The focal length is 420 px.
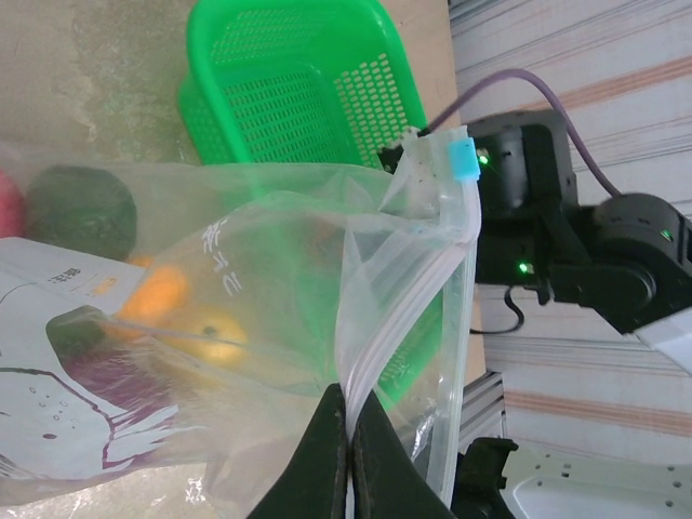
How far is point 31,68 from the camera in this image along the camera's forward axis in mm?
288

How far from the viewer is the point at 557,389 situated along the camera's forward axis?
2.427 ft

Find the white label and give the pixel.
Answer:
[29,333]

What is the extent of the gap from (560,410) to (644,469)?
333 millimetres

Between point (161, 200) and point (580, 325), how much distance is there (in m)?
0.684

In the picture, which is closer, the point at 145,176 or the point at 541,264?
the point at 541,264

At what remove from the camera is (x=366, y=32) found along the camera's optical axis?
0.447 meters

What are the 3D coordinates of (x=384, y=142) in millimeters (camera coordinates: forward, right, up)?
(502, 51, 137)

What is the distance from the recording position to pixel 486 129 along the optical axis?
0.913 feet

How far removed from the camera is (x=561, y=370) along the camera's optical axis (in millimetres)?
734

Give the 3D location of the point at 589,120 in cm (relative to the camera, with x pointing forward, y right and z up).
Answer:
(68.2, 40.5, 22.3)

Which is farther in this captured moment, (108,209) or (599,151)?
(599,151)

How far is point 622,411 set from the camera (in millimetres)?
678

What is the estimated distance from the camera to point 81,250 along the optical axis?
0.956 feet

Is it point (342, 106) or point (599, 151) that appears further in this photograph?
point (599, 151)

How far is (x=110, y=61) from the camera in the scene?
1.070ft

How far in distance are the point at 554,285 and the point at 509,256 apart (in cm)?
3.5

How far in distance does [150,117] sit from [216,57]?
80 millimetres
